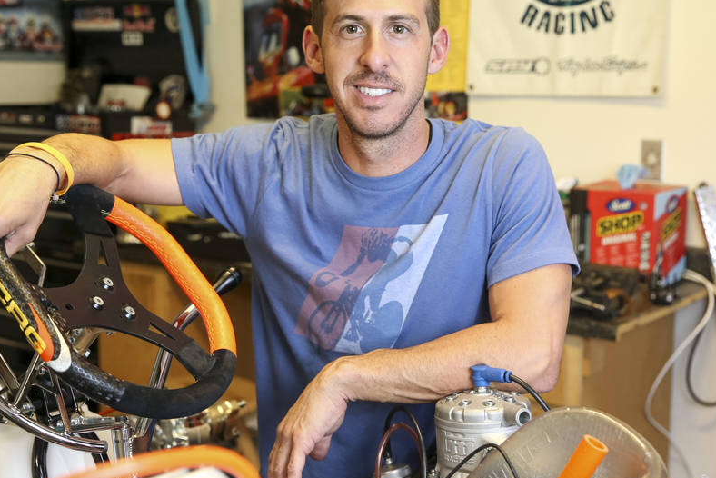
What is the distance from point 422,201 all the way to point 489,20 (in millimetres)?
1344

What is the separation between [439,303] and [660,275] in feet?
3.47

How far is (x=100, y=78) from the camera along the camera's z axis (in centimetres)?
344

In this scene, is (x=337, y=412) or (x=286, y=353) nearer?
(x=337, y=412)

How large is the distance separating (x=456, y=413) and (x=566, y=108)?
1.74 metres

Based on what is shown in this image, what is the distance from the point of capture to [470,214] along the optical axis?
1.33 m

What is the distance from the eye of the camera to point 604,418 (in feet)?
2.57

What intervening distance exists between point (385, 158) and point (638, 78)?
4.02 ft

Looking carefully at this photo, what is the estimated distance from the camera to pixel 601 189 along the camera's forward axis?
2222 millimetres

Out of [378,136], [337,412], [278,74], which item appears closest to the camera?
[337,412]

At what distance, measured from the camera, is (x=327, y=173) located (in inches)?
57.3

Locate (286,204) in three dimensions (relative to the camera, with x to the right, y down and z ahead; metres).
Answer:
(-0.12, -0.06, 1.47)

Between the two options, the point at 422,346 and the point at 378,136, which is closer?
the point at 422,346

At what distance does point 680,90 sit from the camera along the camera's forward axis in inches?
90.4

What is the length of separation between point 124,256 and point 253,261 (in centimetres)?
131

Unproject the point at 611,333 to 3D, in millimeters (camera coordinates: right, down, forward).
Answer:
(568, 210, 1886)

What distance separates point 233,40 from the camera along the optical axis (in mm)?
3209

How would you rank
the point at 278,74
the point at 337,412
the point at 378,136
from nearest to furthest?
the point at 337,412
the point at 378,136
the point at 278,74

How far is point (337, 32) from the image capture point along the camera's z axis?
1.39 m

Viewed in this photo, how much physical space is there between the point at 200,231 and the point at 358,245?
4.40 feet

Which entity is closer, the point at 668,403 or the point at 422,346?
the point at 422,346

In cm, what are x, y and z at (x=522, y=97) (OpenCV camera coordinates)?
(50, -43, 254)

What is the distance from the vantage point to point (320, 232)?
4.70ft
